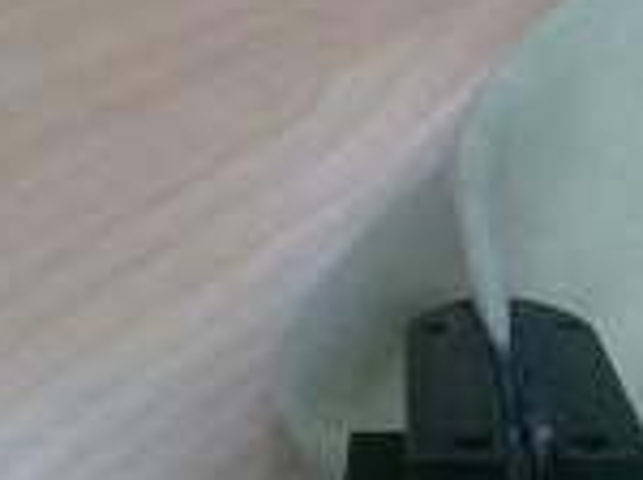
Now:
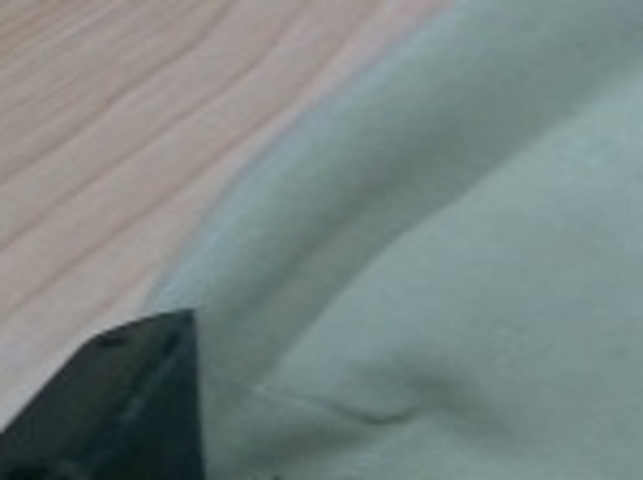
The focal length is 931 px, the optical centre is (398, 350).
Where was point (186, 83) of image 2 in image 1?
[283, 153]
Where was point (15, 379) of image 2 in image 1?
[143, 365]
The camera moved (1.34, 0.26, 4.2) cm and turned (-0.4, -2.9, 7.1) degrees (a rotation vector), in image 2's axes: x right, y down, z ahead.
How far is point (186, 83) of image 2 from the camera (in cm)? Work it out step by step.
In image 1: (283, 153)
Lens distortion: small
Without the rotation = (283, 153) rotated by (0.4, 2.9, -7.1) degrees = (307, 160)
Shift in x = 307 - 186 = 121 px
Pixels from centre = 307 - 398 = -91 px
Depth = (focal length · move right - pixels from centre · move ahead) / shift = (931 · 1.34 - (-91) · 4.2) / 121 = (1247.54 - (-382.2)) / 121 = 1629.74 / 121 = 13.5 cm
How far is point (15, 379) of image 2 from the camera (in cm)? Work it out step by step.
In image 1: (143, 365)
Lens distortion: small
Without the rotation = (143, 365) rotated by (0.4, 2.9, -7.1) degrees = (196, 386)
Shift in x = 196 - 15 = 181 px
Pixels from centre = 196 - 398 = -202 px
Depth = (focal length · move right - pixels from centre · move ahead) / shift = (931 · 1.34 - (-202) · 4.2) / 181 = (1247.54 - (-848.4)) / 181 = 2095.94 / 181 = 11.6 cm
